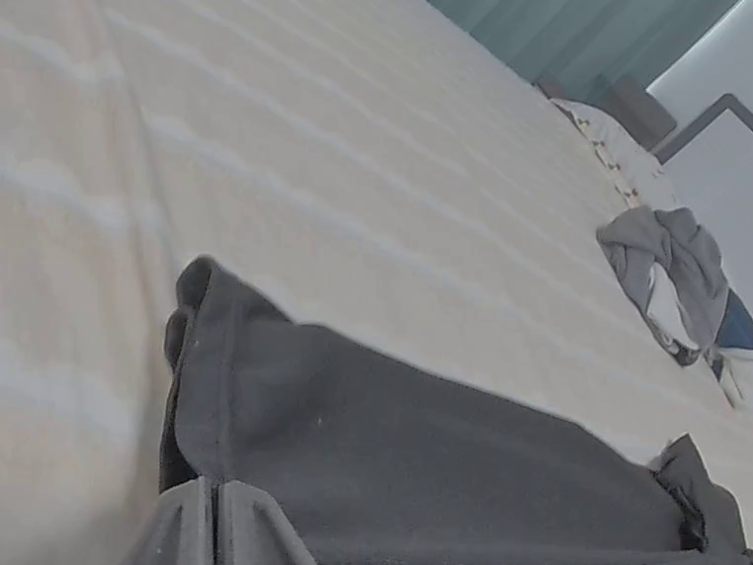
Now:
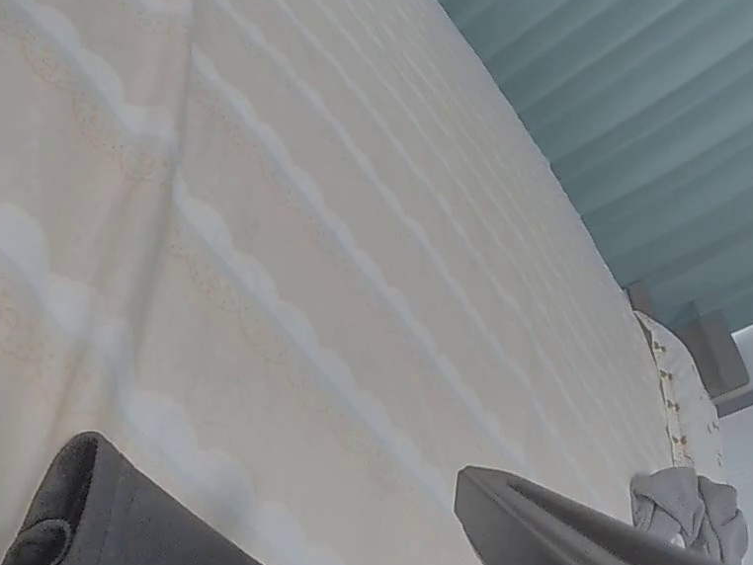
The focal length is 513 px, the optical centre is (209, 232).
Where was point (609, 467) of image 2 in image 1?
[570, 226]
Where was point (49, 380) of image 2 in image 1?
[124, 263]
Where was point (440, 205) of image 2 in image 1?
[339, 60]
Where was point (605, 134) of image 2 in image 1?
out of view
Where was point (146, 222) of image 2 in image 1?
[134, 138]
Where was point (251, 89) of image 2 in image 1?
[155, 20]
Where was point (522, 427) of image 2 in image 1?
[477, 208]
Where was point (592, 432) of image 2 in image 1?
[543, 201]
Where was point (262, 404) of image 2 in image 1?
[270, 236]
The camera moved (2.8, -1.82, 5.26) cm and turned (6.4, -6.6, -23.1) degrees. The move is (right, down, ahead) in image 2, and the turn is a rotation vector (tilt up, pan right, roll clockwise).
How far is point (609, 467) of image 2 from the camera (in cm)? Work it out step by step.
In image 1: (570, 226)
Lens distortion: too large to triangulate
Estimated depth ≈ 44.9 cm
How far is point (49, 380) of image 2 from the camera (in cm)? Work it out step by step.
In image 1: (124, 263)
Lens distortion: small
Corrected for the turn = (124, 263) rotated by (-6.4, 6.6, 23.1) degrees = (165, 295)
Parallax in x = 165 − 49 = 116 px
Pixels from centre = 165 − 209 = -44 px
Depth = (focal length × move right − pixels from centre × move ahead) / parallax = (513 × 2.8 − (-44) × 5.26) / 116 = (1436.4 − (-231.44)) / 116 = 1667.84 / 116 = 14.4 cm
